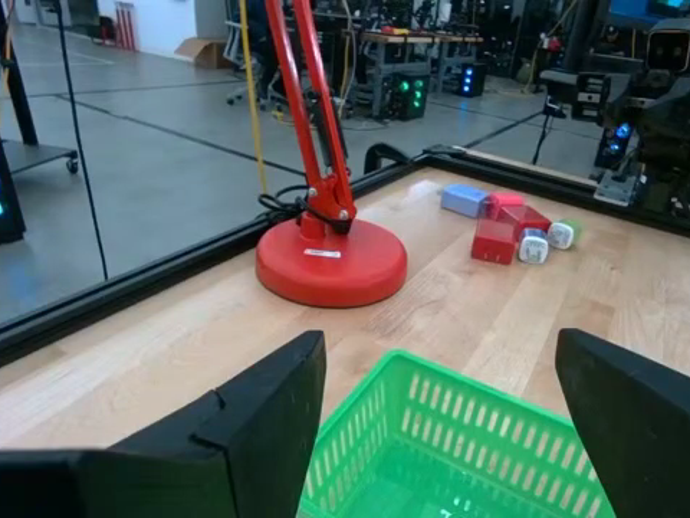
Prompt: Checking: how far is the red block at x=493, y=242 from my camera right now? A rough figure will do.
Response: 50 cm

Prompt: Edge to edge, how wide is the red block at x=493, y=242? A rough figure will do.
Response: 4 cm

